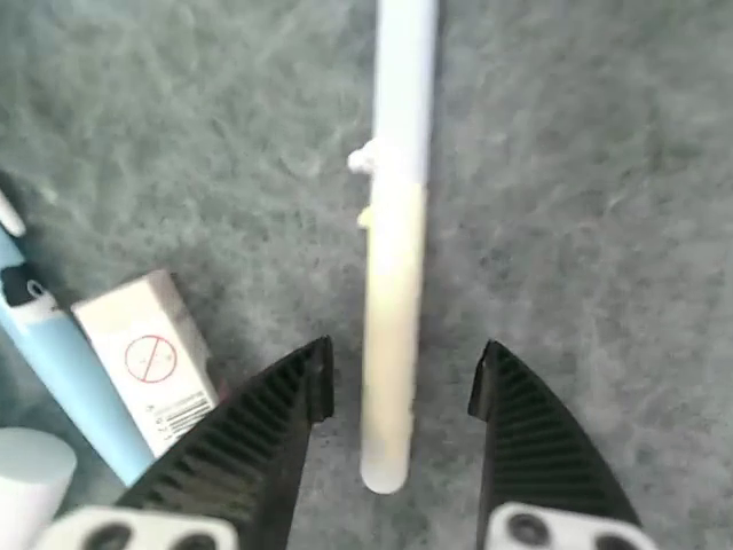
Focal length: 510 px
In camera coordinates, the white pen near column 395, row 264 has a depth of 0.114 m.
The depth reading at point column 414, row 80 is 0.111 m.
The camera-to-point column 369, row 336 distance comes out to 0.119 m.
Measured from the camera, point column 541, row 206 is 0.126 m away.
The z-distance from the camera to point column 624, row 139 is 0.126 m.
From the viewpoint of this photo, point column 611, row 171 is 0.127 m away.
